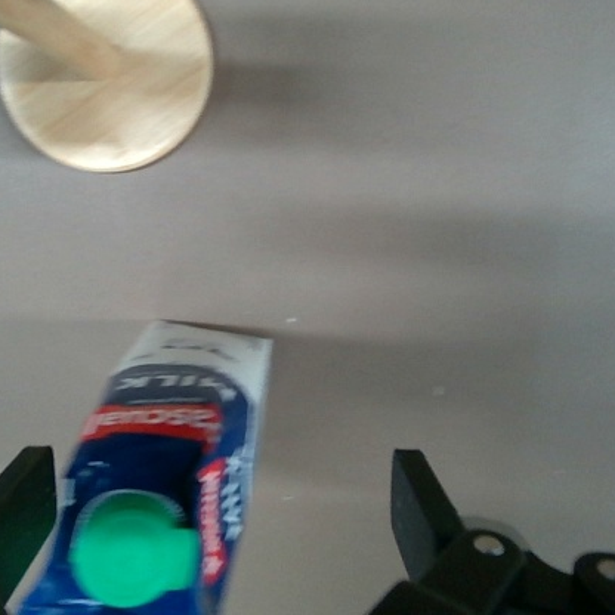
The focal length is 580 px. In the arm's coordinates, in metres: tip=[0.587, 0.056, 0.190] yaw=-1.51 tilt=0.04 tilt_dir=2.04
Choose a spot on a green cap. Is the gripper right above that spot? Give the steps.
Green cap: pixel (130, 552)
Spot straight below the gripper: (239, 408)
Error right in the picture ≈ -0.027 m
Error up in the picture ≈ -0.021 m
Picture right, in the arm's axes = (cos(yaw), sin(yaw)) = (cos(-1.51), sin(-1.51)) = (0.061, -0.998)
Picture up, in the arm's axes = (-sin(yaw), cos(yaw)) = (0.998, 0.061)
Move = error right · picture right + error up · picture up = -0.027 · (0.061, -0.998) + (-0.021) · (0.998, 0.061) = (-0.023, 0.026) m
New position = tip + move = (0.587, 0.056) + (-0.023, 0.026) = (0.564, 0.082) m
Length of the move = √((-0.023)² + 0.026²) = 0.035 m
Lined up (within 0.02 m)? 0.035 ≥ 0.02, so no
